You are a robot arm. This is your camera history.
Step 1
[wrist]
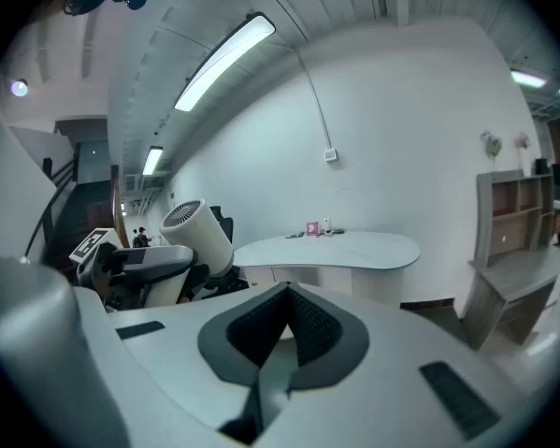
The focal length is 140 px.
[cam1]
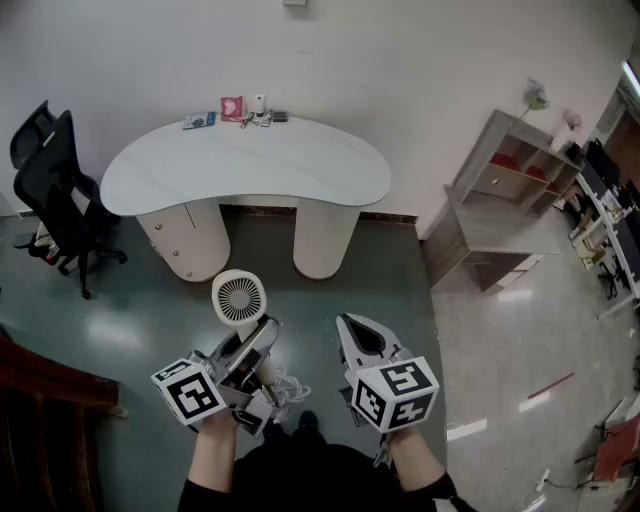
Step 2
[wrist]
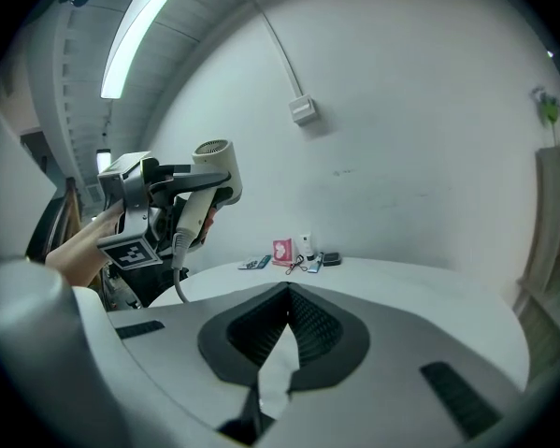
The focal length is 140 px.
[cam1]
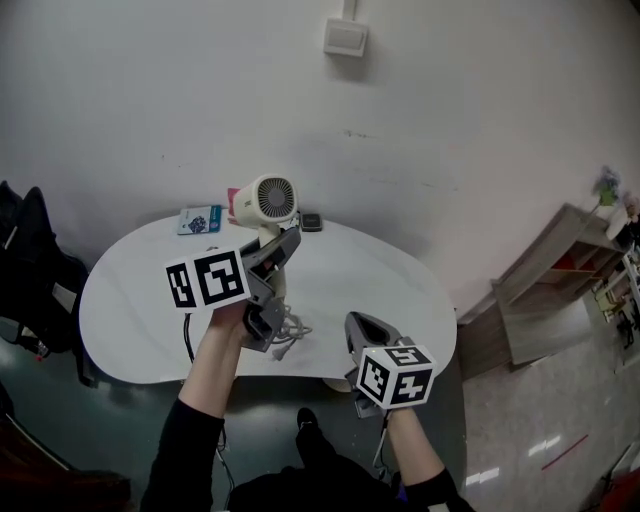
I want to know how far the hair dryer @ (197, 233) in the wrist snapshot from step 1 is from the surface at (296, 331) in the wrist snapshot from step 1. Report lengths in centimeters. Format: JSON {"result_cm": 14.1}
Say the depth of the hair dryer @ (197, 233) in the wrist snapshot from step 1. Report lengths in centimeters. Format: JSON {"result_cm": 15.2}
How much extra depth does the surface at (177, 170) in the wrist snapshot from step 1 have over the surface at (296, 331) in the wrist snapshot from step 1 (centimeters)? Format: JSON {"result_cm": 272.7}
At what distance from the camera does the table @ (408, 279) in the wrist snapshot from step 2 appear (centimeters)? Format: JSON {"result_cm": 28.0}
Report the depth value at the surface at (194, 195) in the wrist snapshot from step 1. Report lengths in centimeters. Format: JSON {"result_cm": 238.5}
